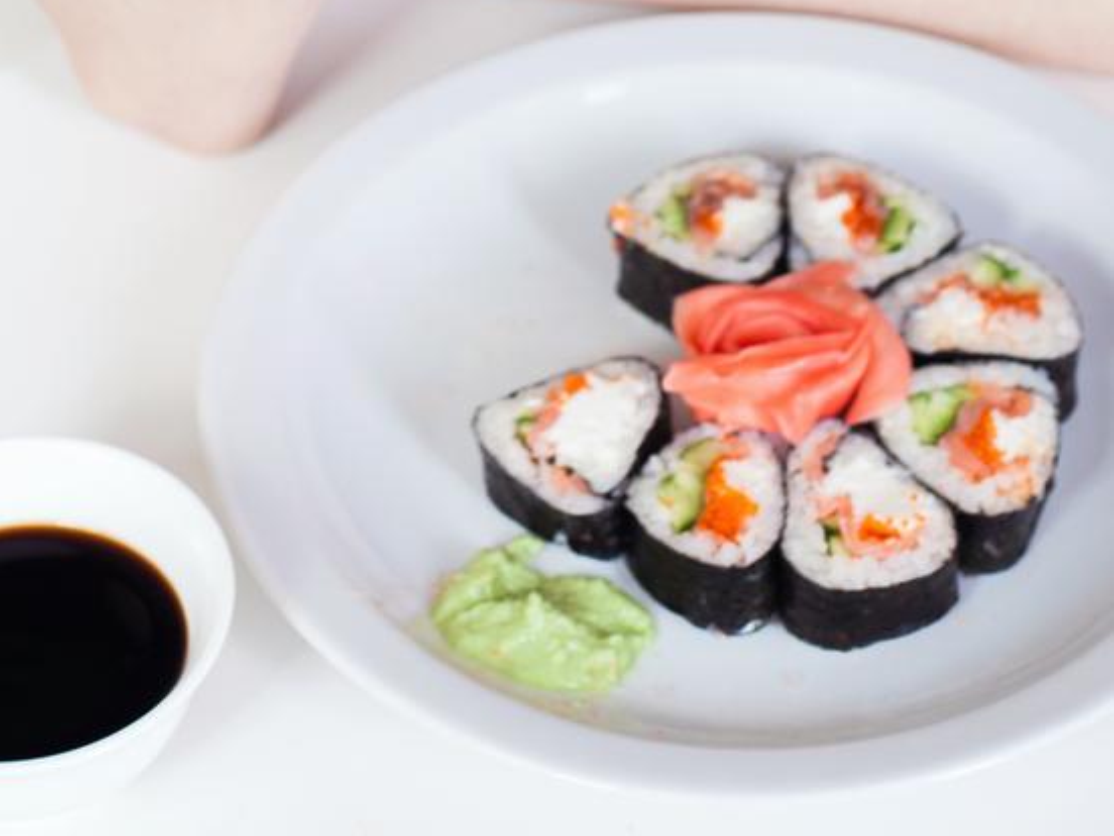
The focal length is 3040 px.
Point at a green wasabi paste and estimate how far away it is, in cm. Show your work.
Location: (541, 622)
Edges: (438, 594), (642, 649)
Size in pixels = sqrt((642 - 438)^2 + (649 - 594)^2) = 211 px
Actual size: about 4.1 cm
Depth = focal length * actual size / size in pixels = 3040 * 4.1 / 211 = 59.1 cm
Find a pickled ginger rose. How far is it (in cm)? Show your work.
Location: (788, 354)
Edges: (673, 364), (909, 356)
Size in pixels = sqrt((909 - 673)^2 + (364 - 356)^2) = 236 px
Actual size: about 4.8 cm
Depth = focal length * actual size / size in pixels = 3040 * 4.8 / 236 = 61.8 cm
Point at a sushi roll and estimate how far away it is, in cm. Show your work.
Location: (860, 544)
Edges: (832, 421), (882, 639)
Size in pixels = sqrt((882 - 832)^2 + (639 - 421)^2) = 224 px
Actual size: about 4.4 cm
Depth = focal length * actual size / size in pixels = 3040 * 4.4 / 224 = 59.7 cm
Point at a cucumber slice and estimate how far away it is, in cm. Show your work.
Location: (689, 483)
Edges: (673, 530), (711, 437)
Size in pixels = sqrt((711 - 673)^2 + (530 - 437)^2) = 100 px
Actual size: about 2.0 cm
Depth = focal length * actual size / size in pixels = 3040 * 2.0 / 100 = 60.8 cm
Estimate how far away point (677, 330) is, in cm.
64.8
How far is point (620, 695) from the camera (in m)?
0.577
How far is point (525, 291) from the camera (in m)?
0.665
